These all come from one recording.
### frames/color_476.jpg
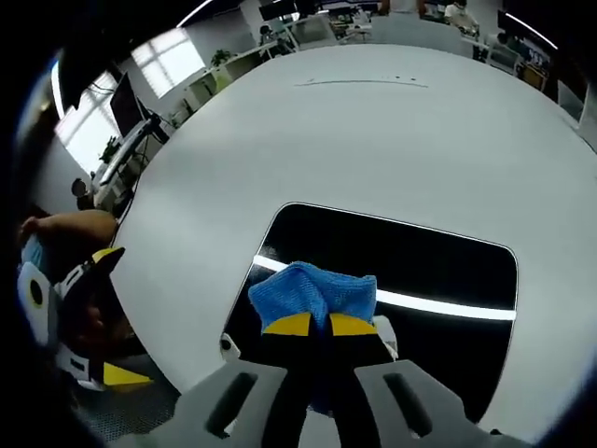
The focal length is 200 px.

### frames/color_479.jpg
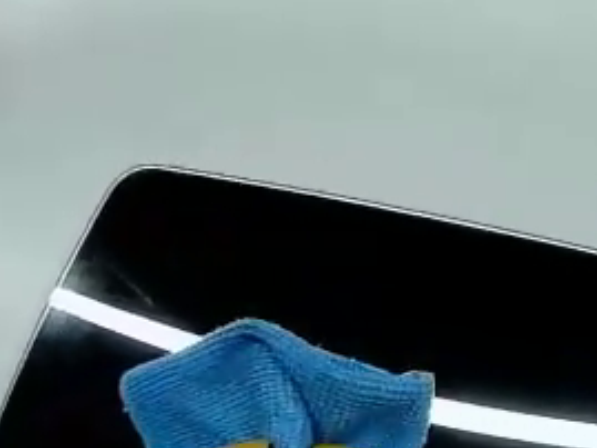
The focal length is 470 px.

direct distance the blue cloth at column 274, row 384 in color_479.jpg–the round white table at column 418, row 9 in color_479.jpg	0.218 m.
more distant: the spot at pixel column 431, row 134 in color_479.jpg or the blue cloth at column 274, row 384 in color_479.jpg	The spot at pixel column 431, row 134 in color_479.jpg.
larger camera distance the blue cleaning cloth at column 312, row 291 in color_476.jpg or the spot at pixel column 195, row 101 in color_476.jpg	The spot at pixel column 195, row 101 in color_476.jpg.
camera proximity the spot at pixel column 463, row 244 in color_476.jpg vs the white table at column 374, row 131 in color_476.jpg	The spot at pixel column 463, row 244 in color_476.jpg.
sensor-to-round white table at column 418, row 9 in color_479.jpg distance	0.239 m.
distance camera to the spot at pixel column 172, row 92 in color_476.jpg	2.699 m.
